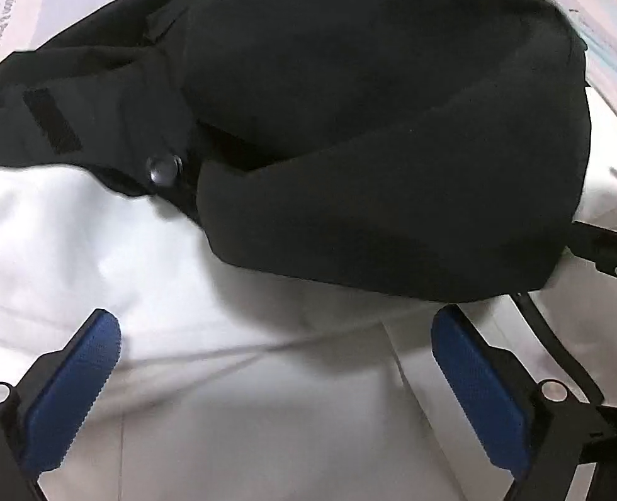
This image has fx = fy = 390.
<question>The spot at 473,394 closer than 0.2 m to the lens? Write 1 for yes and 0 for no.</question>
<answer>1</answer>
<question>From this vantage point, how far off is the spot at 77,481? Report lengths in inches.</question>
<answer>Estimated at 4.2 in.</answer>
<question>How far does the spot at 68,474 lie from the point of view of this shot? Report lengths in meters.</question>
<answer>Roughly 0.108 m.</answer>
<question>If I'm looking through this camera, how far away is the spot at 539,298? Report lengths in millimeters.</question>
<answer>About 176 mm.</answer>
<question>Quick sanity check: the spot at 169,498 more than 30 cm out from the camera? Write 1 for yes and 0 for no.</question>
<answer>0</answer>
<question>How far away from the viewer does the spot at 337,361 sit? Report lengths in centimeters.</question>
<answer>It's about 15.0 cm away.</answer>
